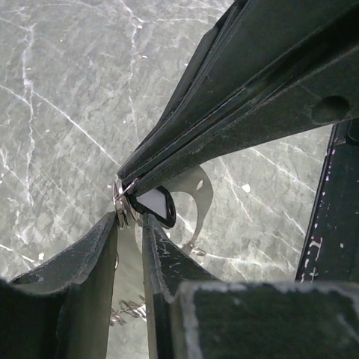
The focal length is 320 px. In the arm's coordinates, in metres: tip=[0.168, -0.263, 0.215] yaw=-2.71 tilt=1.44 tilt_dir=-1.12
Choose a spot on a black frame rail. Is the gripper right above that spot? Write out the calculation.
Black frame rail: at (350, 224)
Where the gripper would land: (129, 219)
Gap right in the image: about 0.199 m
Gap up in the image: about 0.076 m
Image right, in the arm's axes = (cos(yaw), sin(yaw)) = (cos(-2.71), sin(-2.71)) = (-0.908, -0.418)
Image up, in the arm's axes = (-sin(yaw), cos(yaw)) = (0.418, -0.908)
Move = gap right * image right + gap up * image up = 0.199 * (-0.908, -0.418) + 0.076 * (0.418, -0.908) = (-0.149, -0.152) m
Target = tip + move = (0.168, -0.263) + (-0.149, -0.152) = (0.019, -0.415) m
Distance to move = sqrt((-0.149)^2 + (-0.152)^2) = 0.213 m
Lined up (within 0.02 m)? 0.213 >= 0.02, so no
